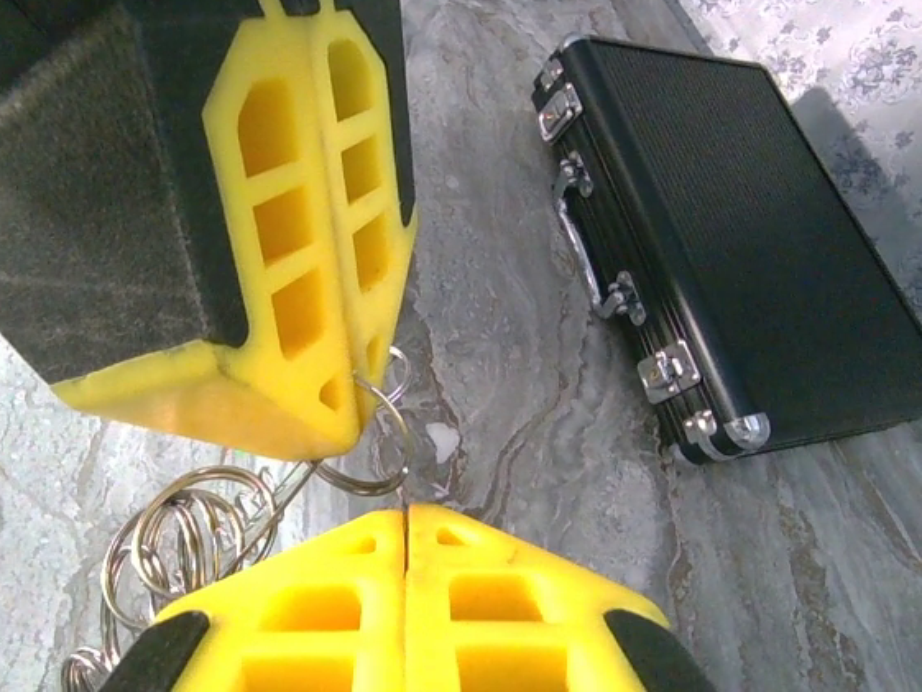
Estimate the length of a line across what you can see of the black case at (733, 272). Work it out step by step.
Actual size ~ 29.3 cm
Opposite edges: (609, 41), (823, 439)
Size in pixels = sqrt((823 - 609)**2 + (439 - 41)**2) = 452 px
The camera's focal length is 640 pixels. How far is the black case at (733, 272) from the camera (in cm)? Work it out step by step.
Depth = focal length * actual size / size in pixels = 640 * 29.3 / 452 = 41.5 cm
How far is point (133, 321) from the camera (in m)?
0.071
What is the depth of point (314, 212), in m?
0.081
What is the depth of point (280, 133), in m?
0.076
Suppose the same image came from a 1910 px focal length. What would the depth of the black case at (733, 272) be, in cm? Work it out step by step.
Depth = focal length * actual size / size in pixels = 1910 * 29.3 / 452 = 123.8 cm
